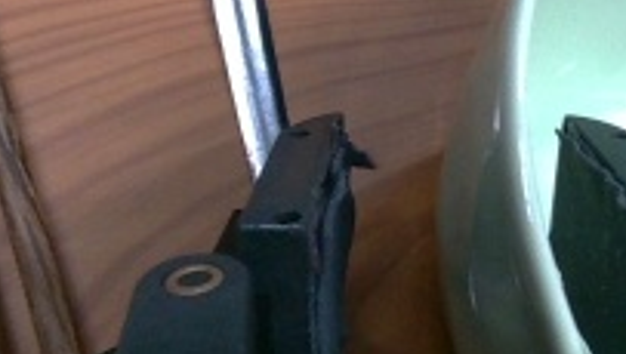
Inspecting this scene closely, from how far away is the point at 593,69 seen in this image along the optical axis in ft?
0.40

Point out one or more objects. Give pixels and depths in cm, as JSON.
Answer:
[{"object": "metal handle", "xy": [248, 60], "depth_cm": 13.2}]

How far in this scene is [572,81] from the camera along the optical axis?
0.12 metres

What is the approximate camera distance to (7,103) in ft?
0.39

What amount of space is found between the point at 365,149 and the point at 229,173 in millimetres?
27

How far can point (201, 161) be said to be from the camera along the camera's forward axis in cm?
12.4

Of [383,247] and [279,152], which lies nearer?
[279,152]

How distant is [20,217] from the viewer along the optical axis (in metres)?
0.11

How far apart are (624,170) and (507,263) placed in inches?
0.74

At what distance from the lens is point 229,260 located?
76mm

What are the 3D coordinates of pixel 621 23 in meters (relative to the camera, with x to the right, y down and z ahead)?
(0.056, -0.028, 0.114)

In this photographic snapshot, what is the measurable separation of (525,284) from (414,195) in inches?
2.45

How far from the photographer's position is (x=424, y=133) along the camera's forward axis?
136 millimetres

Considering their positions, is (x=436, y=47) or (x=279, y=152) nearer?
(x=279, y=152)

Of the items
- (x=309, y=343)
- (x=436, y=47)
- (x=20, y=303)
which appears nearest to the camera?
(x=309, y=343)

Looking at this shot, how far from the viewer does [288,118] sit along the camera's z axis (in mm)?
131

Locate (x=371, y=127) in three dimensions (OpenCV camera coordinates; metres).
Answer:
(0.012, -0.010, 0.134)

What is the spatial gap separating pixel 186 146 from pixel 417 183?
4.5 cm
